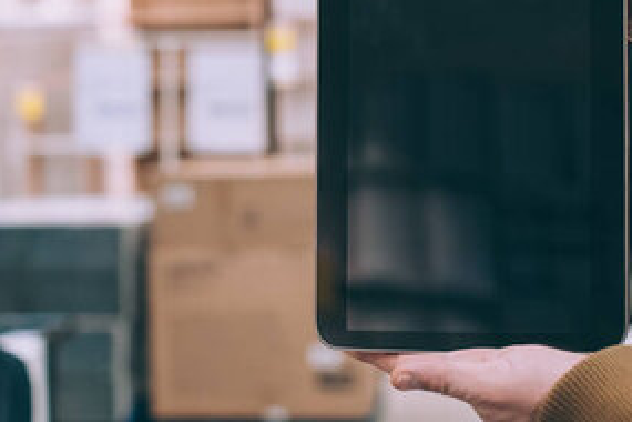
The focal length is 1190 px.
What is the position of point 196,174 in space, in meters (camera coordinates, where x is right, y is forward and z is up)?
(-0.49, 4.83, 0.15)

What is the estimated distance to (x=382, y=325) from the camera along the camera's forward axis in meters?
0.77

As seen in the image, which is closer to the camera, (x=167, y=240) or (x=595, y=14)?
(x=595, y=14)

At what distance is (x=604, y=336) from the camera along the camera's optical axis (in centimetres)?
73

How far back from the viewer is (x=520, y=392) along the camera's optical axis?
69cm

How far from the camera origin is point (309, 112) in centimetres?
613

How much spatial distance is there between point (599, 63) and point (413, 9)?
119 millimetres

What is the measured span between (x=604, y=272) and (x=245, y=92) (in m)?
4.82

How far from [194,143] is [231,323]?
112 centimetres

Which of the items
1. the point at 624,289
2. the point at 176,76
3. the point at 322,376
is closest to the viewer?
the point at 624,289

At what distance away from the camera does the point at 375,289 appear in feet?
2.52

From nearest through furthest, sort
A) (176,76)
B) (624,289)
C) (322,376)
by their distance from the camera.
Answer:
(624,289) < (322,376) < (176,76)

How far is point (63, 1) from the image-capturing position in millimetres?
6154

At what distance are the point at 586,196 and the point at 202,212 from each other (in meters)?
4.09

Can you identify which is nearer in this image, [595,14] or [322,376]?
[595,14]

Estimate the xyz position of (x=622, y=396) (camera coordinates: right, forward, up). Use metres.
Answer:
(0.17, 0.66, -0.10)

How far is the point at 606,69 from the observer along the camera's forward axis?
0.74 metres

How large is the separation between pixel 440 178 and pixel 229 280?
4.02 meters

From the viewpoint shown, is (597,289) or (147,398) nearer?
(597,289)

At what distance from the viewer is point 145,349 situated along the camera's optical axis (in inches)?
201

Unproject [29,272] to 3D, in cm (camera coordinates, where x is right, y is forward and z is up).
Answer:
(-117, 484, -25)

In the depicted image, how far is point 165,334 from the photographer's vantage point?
4800mm

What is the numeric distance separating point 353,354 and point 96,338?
4151mm
